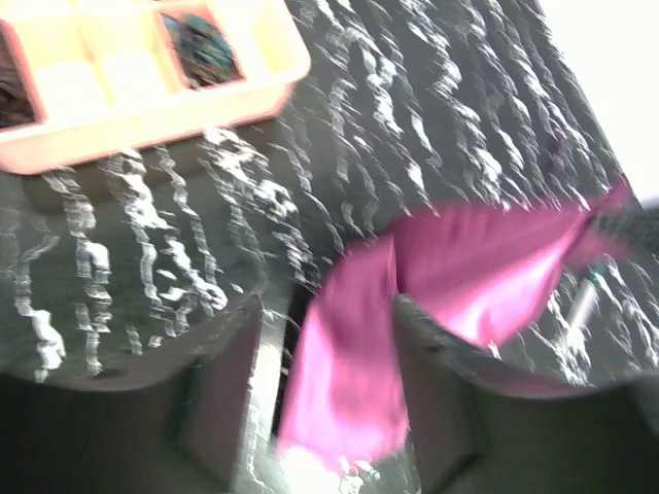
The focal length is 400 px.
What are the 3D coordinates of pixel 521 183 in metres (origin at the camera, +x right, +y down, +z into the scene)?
(0.272, -0.096, 0.570)

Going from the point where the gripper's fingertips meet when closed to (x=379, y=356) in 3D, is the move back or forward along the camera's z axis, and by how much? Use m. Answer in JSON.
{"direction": "forward", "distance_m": 0.233}

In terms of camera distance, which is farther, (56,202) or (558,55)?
(558,55)

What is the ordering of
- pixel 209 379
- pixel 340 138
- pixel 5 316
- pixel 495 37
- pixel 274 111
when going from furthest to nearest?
pixel 495 37 → pixel 340 138 → pixel 274 111 → pixel 5 316 → pixel 209 379

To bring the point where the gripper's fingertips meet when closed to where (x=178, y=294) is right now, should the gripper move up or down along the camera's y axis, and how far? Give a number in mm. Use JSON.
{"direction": "down", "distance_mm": 24}

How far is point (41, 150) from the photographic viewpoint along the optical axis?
1.132ft

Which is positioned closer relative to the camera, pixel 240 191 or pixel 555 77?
pixel 240 191

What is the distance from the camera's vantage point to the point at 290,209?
449mm

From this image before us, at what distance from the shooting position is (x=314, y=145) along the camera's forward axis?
0.479m

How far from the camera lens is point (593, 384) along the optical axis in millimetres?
521

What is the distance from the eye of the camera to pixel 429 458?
0.095 metres

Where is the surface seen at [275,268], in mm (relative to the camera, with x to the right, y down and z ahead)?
(-59, 18, 426)

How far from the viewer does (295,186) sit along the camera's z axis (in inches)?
18.00

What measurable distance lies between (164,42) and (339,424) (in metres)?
0.405

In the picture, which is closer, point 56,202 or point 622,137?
point 56,202

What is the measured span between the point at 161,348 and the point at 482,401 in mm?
68

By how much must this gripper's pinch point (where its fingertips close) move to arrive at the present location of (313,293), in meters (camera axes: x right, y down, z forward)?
(-0.017, 0.027, 0.284)

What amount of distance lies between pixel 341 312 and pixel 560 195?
41.1cm

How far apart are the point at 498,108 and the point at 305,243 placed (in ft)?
1.237

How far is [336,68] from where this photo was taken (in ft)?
1.701

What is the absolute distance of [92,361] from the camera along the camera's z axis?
35.3 centimetres

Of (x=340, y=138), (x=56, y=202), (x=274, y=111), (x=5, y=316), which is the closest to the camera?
(x=5, y=316)

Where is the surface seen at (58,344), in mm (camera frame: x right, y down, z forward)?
(-239, 82, 348)

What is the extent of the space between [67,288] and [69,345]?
2.00 inches

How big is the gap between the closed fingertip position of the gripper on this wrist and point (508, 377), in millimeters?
83

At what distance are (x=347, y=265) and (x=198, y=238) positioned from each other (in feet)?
0.507

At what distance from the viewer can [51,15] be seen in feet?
1.166
